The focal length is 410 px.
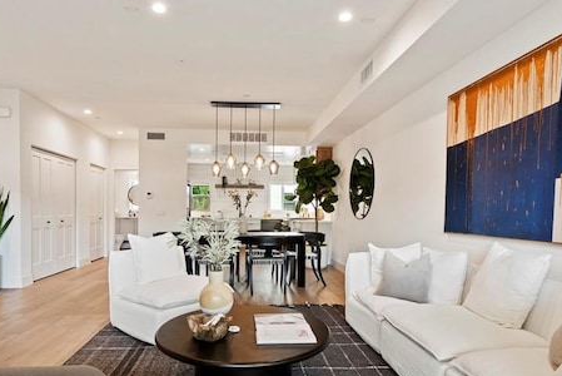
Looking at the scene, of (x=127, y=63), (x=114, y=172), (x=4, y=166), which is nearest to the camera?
(x=127, y=63)

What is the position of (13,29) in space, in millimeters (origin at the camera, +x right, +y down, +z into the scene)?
(-2514, -1487, 3671)

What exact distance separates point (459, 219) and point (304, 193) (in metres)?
4.32

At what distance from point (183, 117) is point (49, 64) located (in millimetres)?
3178

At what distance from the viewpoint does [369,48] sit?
419 centimetres

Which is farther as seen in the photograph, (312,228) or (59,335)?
(312,228)

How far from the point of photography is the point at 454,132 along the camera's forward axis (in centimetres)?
391

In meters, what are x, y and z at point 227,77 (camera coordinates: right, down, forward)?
(-0.70, -1.43, 5.20)

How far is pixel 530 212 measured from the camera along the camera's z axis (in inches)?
114

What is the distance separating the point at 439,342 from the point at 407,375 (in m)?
0.50

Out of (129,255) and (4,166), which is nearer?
(129,255)

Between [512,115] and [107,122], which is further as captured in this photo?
[107,122]

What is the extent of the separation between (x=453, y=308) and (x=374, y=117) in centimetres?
358

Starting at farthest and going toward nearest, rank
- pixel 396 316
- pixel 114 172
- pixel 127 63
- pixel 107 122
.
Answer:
pixel 114 172
pixel 107 122
pixel 127 63
pixel 396 316

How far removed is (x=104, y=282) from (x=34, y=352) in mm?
3139

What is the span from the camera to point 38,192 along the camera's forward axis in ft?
21.4

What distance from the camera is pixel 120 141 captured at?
10.2 meters

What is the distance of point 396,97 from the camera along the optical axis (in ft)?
16.3

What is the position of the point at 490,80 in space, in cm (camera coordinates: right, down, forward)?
(169, -88, 338)

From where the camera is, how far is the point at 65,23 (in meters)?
3.54

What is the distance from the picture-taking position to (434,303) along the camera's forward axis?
3.23m

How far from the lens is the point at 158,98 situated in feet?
20.5

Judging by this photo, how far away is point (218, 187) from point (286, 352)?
9.25 m
